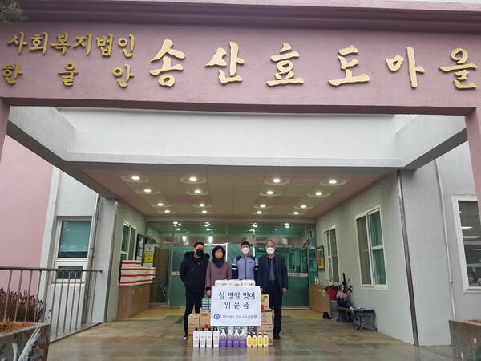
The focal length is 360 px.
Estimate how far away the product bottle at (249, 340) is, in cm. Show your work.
Endpoints: (249, 333), (249, 347)
Real size ~ 21.4 cm
Size in pixels = 347 - 333 = 14 px
Distance = focal length * real size / size in pixels = 360 * 21.4 / 14 = 550.3 cm
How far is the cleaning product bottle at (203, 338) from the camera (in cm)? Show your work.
Endpoints: (202, 329), (202, 347)
Real size ~ 29.0 cm
Size in pixels = 347 - 329 = 18 px
Distance = focal length * real size / size in pixels = 360 * 29.0 / 18 = 580.0 cm
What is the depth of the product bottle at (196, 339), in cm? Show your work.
Endpoints: (196, 329), (195, 347)
Real size ~ 28.7 cm
Size in pixels = sqrt((196 - 195)**2 + (347 - 329)**2) = 18 px
Distance = focal length * real size / size in pixels = 360 * 28.7 / 18 = 574.0 cm
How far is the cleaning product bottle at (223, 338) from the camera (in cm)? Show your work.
Endpoints: (223, 328), (223, 347)
Real size ~ 29.8 cm
Size in pixels = 347 - 328 = 19 px
Distance = focal length * real size / size in pixels = 360 * 29.8 / 19 = 564.6 cm
